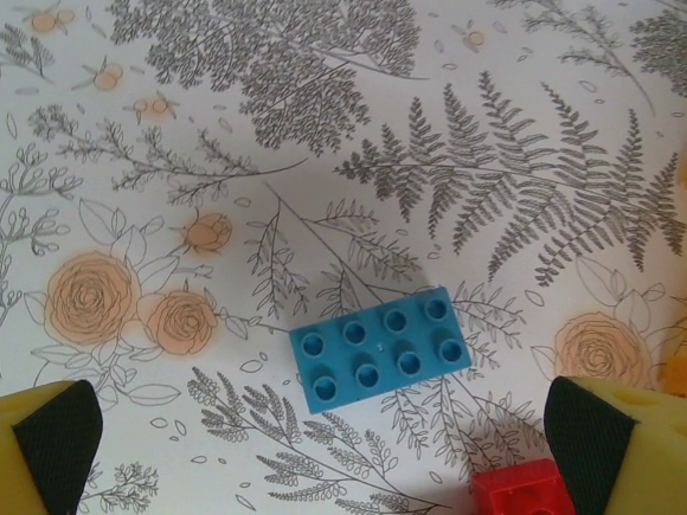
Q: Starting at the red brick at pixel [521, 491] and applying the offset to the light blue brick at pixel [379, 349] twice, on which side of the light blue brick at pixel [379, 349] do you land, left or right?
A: Left.
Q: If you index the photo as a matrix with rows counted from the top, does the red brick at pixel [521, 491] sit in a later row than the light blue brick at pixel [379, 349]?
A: Yes.
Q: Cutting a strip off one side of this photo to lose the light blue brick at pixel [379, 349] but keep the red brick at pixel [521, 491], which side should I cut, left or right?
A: Left.
